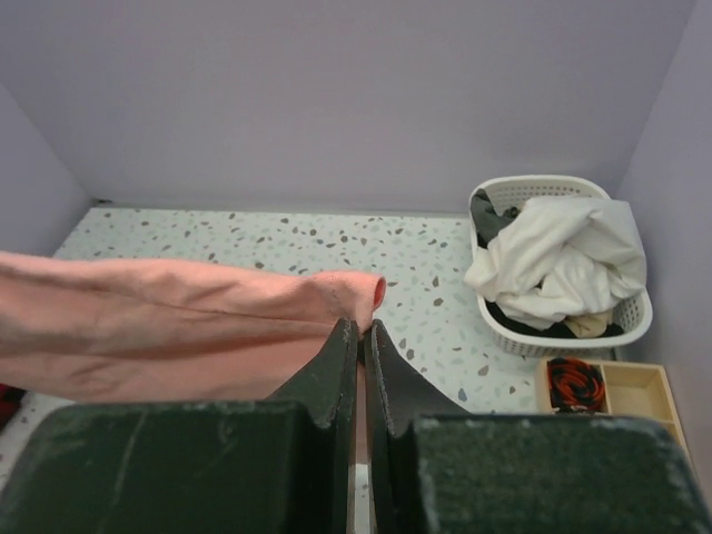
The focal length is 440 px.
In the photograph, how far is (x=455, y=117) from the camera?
2.463ft

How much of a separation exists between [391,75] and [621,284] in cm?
48.0

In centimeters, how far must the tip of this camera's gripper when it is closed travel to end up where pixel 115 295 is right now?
9.8

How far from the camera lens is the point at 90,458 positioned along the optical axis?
0.03 m

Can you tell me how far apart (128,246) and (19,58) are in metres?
0.39

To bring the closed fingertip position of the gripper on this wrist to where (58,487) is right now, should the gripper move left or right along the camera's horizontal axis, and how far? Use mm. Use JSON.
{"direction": "left", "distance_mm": 20}

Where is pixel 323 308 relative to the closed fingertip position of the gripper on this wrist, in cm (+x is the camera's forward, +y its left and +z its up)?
(0.0, 1.3, 0.6)

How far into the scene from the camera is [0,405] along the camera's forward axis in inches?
27.11

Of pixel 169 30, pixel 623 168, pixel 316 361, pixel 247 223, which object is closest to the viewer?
pixel 316 361

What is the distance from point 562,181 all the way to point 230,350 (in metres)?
0.76

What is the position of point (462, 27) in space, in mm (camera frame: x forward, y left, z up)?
(638, -143, 363)

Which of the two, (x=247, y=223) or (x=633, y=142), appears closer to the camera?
(x=633, y=142)

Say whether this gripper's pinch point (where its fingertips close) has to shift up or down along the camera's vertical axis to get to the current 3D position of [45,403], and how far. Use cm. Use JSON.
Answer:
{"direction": "down", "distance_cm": 19.8}

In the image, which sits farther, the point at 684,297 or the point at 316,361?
the point at 684,297

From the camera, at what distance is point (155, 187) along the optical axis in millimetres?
1011

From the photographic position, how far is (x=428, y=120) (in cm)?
76.4

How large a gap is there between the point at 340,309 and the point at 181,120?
0.84m

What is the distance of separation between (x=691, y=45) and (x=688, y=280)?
1.038 feet

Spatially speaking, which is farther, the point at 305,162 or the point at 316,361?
the point at 305,162

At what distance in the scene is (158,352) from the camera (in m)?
0.18

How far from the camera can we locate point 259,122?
82.6 cm

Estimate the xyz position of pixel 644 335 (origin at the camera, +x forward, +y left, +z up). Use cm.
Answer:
(65.6, -42.4, -9.3)

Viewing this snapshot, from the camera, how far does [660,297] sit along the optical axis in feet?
2.03

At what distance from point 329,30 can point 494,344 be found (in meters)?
0.56

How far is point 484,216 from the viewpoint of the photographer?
28.26 inches

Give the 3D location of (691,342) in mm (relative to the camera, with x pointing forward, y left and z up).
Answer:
(534, -404, -84)

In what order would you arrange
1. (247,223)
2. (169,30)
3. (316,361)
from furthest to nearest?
(247,223), (169,30), (316,361)
